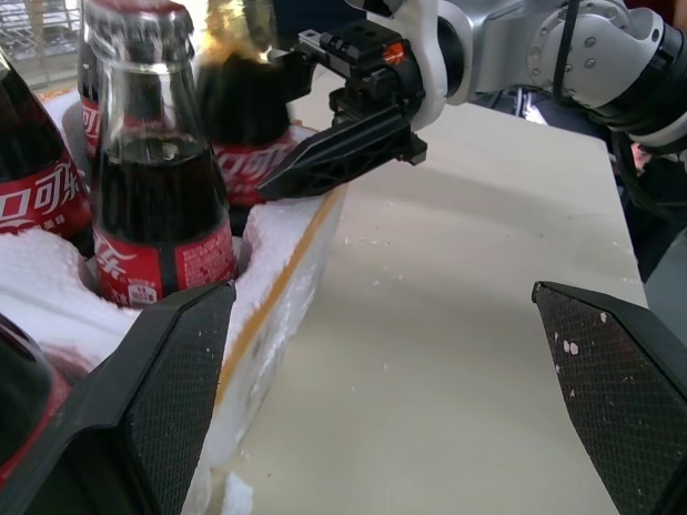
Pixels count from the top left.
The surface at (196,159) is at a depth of 15.0 cm.
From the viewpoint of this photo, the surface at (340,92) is 22.9 cm away.
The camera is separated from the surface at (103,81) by 13.3 cm.
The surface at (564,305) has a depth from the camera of 9.0 cm.
